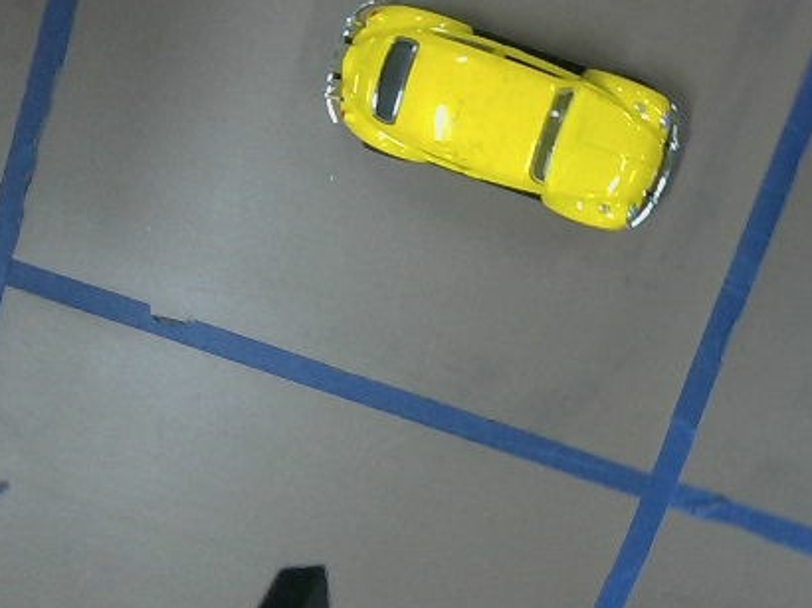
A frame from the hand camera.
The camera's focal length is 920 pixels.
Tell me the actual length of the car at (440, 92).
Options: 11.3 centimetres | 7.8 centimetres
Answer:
11.3 centimetres
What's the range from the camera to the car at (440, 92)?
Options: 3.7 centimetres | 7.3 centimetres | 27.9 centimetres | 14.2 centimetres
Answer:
27.9 centimetres
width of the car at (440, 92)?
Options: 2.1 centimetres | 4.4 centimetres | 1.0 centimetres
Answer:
4.4 centimetres
